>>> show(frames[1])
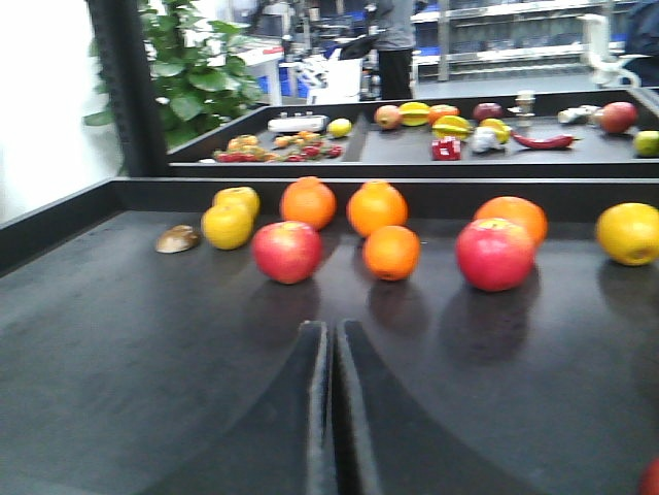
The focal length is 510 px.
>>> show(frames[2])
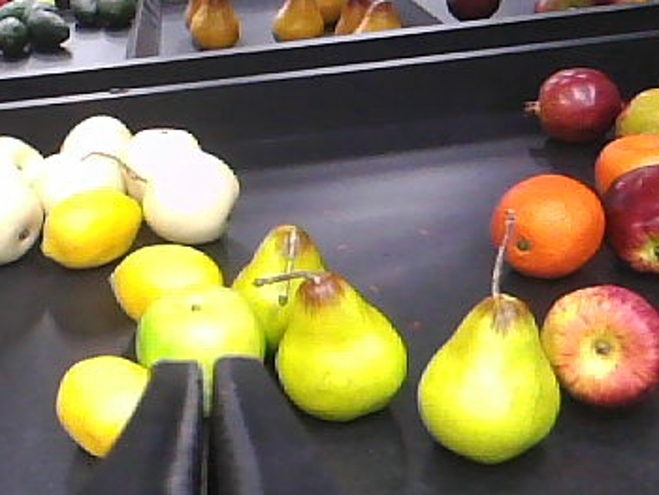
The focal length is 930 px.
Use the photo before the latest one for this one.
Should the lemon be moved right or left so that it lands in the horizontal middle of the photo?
Right

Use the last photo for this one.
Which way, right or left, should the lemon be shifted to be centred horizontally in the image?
Right

